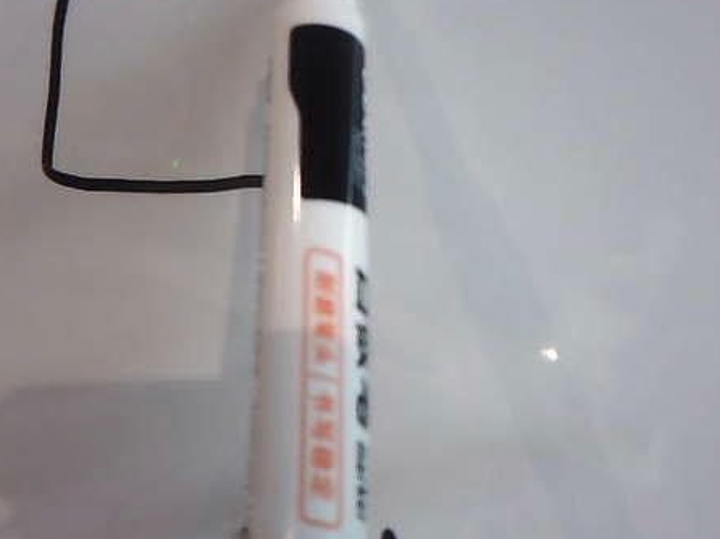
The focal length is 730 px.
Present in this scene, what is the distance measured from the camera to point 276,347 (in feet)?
0.302

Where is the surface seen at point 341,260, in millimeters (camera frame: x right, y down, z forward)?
(-2, -1, 96)

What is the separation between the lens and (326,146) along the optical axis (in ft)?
0.327

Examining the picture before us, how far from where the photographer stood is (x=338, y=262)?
96 mm

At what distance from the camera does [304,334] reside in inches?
3.61

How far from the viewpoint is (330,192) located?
9.8 cm

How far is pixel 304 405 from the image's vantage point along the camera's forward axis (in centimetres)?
9.0

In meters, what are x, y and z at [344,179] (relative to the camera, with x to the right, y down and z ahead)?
(-0.002, -0.012, 0.100)

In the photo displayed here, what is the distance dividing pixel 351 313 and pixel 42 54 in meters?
0.107

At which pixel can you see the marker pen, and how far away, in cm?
(322, 279), 9.4 cm

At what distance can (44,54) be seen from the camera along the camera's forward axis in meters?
0.160

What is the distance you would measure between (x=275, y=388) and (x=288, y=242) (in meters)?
0.019

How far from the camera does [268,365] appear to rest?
3.62 inches

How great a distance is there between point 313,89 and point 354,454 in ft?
0.161

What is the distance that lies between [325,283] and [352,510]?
2.8cm
